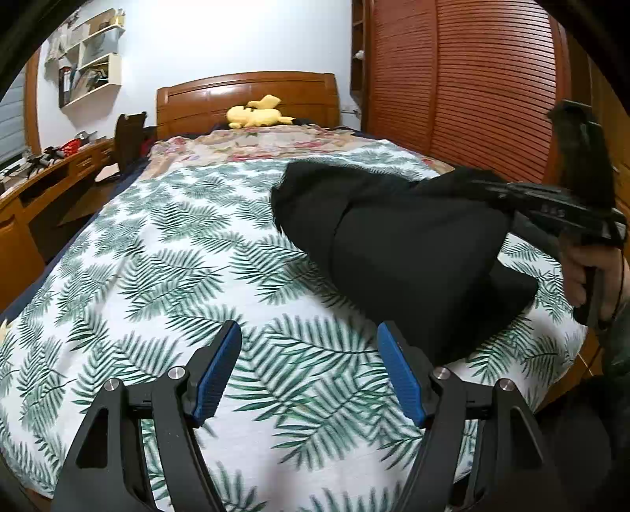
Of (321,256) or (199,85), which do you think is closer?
(321,256)

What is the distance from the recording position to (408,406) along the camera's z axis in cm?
7.0

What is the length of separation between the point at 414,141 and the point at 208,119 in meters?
1.358

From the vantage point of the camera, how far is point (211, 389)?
2.89 inches

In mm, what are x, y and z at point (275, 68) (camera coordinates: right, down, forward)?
(-244, -1476, 1369)

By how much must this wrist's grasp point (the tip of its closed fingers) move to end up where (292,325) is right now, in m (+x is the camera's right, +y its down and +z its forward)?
(-0.016, 0.030, 0.128)

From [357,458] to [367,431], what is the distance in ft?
0.084

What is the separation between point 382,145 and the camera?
36.11 inches

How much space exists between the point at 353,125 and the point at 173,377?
216.9 cm

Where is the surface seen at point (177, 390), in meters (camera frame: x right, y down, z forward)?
(-0.043, 0.041, 0.065)

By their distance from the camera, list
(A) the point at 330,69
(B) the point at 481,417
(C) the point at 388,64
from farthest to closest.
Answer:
(A) the point at 330,69
(C) the point at 388,64
(B) the point at 481,417

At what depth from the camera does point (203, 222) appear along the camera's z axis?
1.539ft

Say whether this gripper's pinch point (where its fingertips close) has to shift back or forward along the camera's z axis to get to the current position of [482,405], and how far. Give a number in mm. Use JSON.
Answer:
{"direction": "back", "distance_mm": 73}

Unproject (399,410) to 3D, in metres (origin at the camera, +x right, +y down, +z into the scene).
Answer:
(0.079, 0.124, 0.172)

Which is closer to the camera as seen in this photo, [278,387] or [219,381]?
[219,381]

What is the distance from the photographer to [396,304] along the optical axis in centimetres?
17.1

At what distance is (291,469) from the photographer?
0.439ft

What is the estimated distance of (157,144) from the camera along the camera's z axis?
118.3 centimetres

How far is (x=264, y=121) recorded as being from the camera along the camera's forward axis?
1.376 meters

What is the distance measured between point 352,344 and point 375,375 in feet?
0.140

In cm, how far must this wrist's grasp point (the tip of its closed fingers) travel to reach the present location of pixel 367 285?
7.7

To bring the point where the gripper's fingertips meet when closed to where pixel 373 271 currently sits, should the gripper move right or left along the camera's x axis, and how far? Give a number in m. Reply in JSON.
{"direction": "right", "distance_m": 0.050}

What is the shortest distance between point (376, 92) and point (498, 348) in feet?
5.340

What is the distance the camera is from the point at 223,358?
90mm

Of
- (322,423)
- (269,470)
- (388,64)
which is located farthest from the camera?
(388,64)

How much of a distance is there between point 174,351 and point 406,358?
23.5 centimetres

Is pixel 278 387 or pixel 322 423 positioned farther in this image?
pixel 278 387
